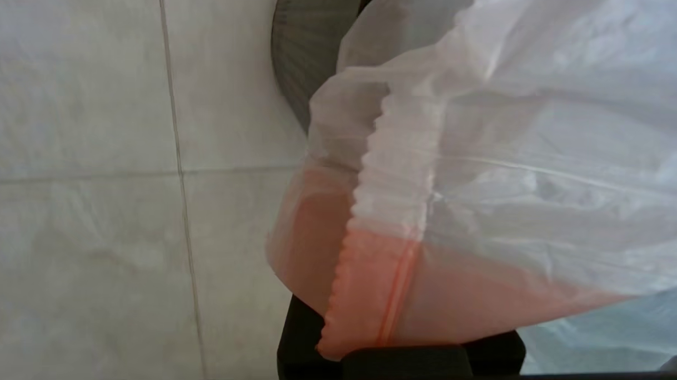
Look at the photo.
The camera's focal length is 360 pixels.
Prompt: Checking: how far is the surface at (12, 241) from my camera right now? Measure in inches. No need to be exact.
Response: 13

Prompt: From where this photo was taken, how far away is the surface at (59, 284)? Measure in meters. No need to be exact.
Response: 0.36

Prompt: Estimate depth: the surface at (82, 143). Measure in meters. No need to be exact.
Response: 0.32

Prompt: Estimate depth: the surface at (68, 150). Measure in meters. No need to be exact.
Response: 0.32

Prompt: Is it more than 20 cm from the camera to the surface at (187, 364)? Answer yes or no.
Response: Yes

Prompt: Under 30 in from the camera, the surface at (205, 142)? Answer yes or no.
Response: Yes

